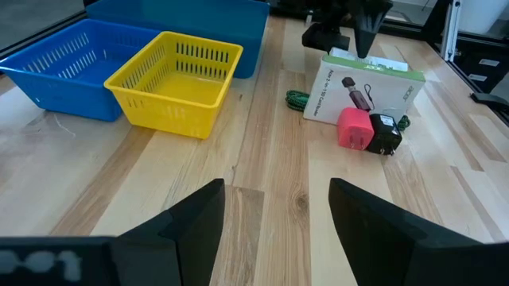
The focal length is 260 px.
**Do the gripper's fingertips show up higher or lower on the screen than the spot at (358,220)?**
The gripper's fingertips are higher in the picture.

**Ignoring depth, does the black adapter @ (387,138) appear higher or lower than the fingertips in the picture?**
In the picture, the black adapter @ (387,138) appears higher than the fingertips.

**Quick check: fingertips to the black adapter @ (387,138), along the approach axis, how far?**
0.182m more.

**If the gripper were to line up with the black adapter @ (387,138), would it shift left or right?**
right

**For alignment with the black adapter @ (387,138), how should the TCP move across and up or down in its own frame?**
You'd move 0.139m to the right and 0.037m down.

